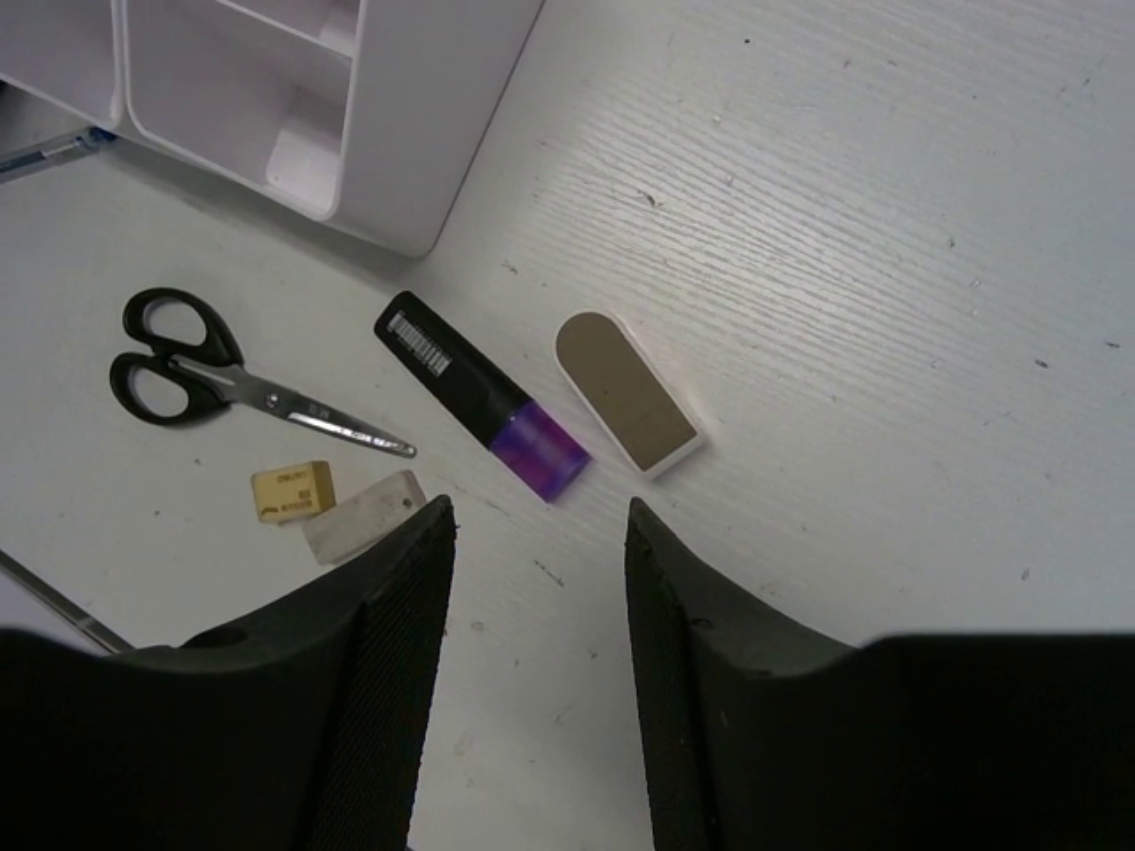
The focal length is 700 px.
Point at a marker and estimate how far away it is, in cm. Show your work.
Location: (463, 380)
Edge pixels: (390, 304), (569, 482)
Apparent size = √((569 - 390)² + (482 - 304)²) = 252 px
True size ≈ 10.5 cm
Distance from the camera = focal length × true size / apparent size = 700 × 10.5 / 252 = 29.2 cm
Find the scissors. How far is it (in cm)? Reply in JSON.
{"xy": [206, 371], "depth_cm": 32.0}
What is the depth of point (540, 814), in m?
0.291
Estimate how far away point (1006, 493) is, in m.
0.242
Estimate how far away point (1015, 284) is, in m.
0.239
